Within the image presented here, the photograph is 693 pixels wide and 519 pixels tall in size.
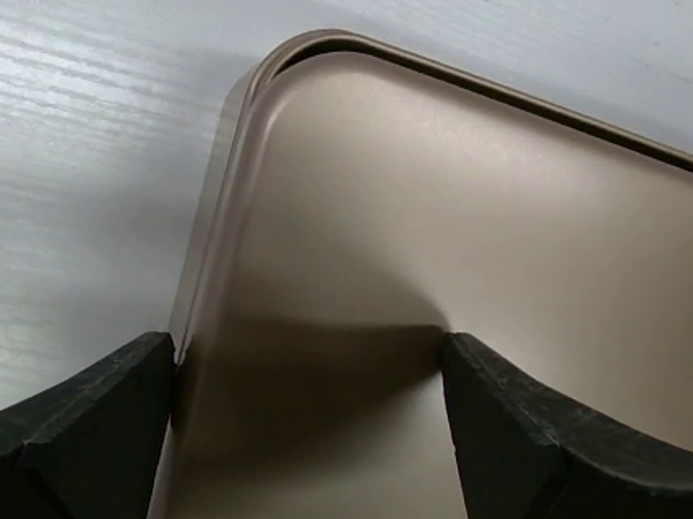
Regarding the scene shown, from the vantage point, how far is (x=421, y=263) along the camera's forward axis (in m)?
0.141

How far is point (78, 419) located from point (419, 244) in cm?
7.8

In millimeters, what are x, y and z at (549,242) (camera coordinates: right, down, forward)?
(47, -4, 149)

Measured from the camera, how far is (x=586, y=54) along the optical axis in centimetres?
23.1

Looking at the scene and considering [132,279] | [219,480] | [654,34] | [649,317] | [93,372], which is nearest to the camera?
[93,372]

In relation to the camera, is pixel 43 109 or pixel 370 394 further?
pixel 43 109

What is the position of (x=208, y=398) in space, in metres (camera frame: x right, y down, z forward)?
(-0.029, 0.029, 0.133)

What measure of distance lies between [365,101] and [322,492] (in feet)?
0.286

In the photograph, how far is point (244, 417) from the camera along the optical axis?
0.136 m

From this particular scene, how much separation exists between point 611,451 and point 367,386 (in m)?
0.072

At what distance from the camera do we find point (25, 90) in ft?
0.588

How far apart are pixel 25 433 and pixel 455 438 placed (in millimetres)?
86

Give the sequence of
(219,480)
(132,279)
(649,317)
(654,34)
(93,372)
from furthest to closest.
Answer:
(654,34), (132,279), (649,317), (219,480), (93,372)

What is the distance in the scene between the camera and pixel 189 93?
192 millimetres

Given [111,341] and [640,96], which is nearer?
[111,341]

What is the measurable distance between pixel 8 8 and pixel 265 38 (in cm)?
7.2

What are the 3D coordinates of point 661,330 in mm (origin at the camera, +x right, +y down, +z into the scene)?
(82, 18, 165)

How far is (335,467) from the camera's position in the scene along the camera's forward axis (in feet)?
0.472

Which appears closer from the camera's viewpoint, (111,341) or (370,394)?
(370,394)

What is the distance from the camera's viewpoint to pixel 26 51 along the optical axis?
0.178 meters

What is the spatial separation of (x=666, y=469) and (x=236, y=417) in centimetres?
9.0

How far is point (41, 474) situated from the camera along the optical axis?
8.0 cm

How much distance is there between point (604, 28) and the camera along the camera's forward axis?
0.758 ft
